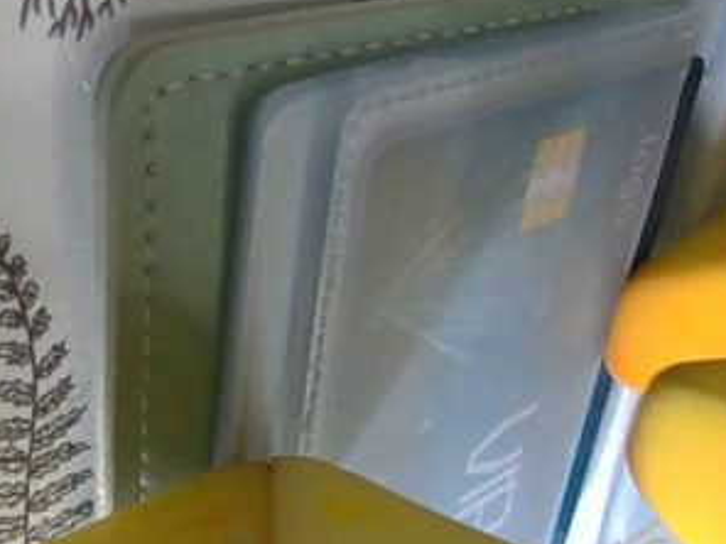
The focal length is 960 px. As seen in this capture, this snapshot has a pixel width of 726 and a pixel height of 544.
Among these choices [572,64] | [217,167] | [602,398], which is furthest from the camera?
[602,398]

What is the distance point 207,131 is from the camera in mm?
76

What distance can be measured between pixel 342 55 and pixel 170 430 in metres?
0.04

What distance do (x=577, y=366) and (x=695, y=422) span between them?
0.03 metres

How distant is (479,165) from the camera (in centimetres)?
9.7

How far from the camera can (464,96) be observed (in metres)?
0.09

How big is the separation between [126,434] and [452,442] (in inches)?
1.72

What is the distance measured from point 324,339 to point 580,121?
0.123 feet

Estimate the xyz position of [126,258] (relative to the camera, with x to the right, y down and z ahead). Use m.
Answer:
(-0.020, -0.001, 0.078)

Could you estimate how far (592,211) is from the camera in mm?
115

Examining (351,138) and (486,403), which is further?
(486,403)

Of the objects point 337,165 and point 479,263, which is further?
point 479,263

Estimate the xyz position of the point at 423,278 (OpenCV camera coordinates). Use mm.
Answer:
(6, 0, 99)

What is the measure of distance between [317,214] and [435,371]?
0.100ft

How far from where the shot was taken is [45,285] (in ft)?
0.25

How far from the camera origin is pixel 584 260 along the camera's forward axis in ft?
0.39

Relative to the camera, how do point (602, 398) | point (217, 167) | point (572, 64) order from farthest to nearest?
1. point (602, 398)
2. point (572, 64)
3. point (217, 167)

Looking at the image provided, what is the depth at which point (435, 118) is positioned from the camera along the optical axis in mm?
89

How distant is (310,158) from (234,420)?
27mm

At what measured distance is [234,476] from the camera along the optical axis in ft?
0.29

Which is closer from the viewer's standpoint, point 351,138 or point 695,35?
point 351,138

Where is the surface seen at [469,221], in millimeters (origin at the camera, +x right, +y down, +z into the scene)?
(11, -5, 100)

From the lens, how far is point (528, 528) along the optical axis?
5.73 inches
